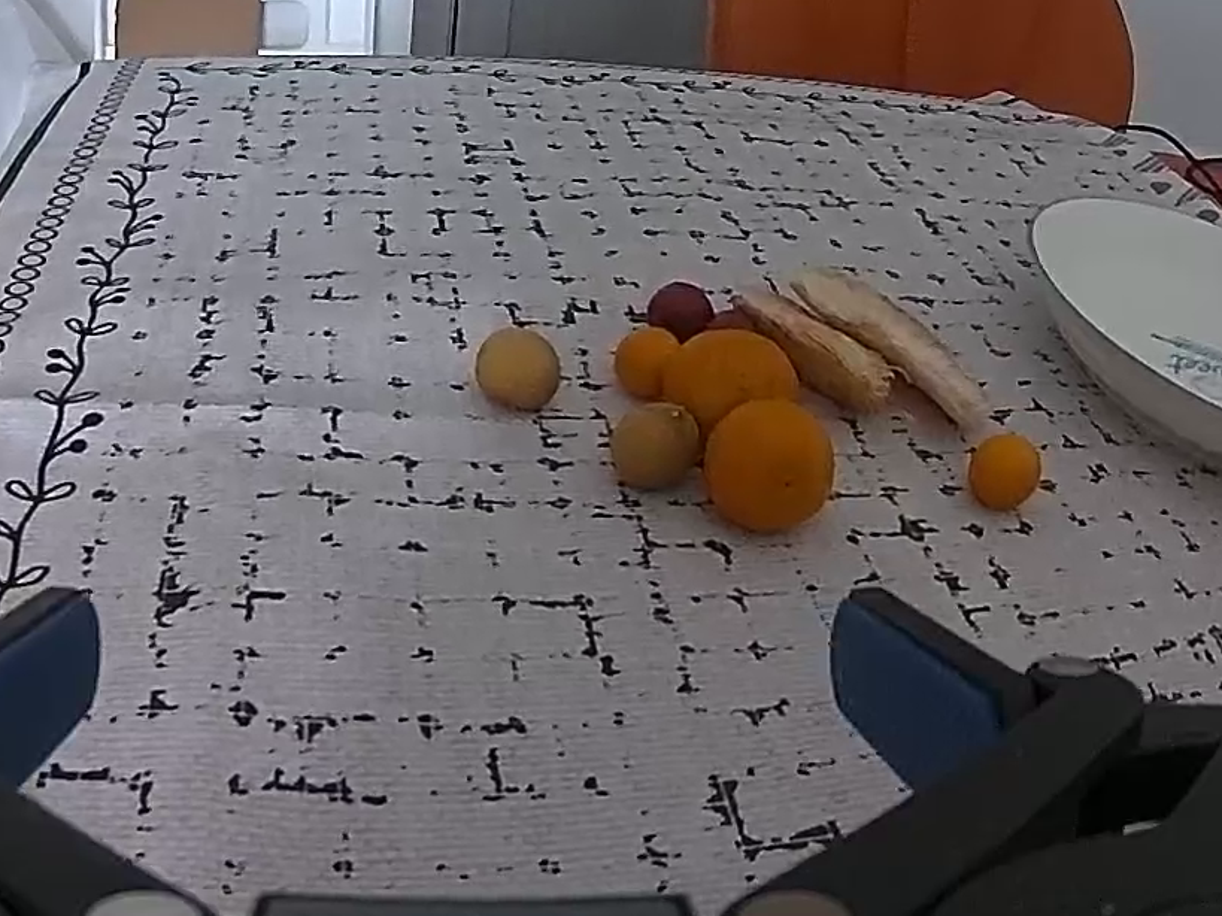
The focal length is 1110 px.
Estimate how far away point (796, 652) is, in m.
0.279
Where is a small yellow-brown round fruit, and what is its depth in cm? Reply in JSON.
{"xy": [519, 370], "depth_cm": 35.7}
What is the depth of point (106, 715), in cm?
23.8
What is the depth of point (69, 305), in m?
0.386
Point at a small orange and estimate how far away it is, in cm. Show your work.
Position in the image: (767, 458)
Opposite edges: (768, 400), (768, 531)
Apparent size = 531 - 400 = 131 px
Physical size: about 3.8 cm
Distance from the camera = focal length * physical size / apparent size = 1110 * 3.8 / 131 = 32.2 cm
